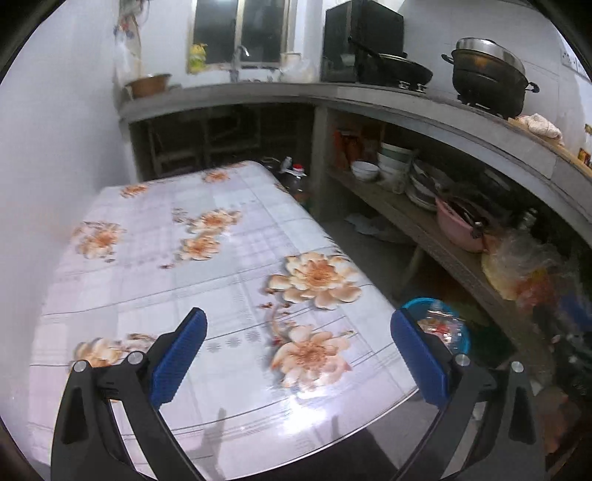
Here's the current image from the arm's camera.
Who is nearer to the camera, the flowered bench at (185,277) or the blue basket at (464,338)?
the flowered bench
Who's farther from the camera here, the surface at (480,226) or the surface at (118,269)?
the surface at (480,226)
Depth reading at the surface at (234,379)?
20.3 cm
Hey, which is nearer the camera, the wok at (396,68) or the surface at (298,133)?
the wok at (396,68)
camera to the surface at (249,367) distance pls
21.6 cm
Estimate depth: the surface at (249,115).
129.5 cm
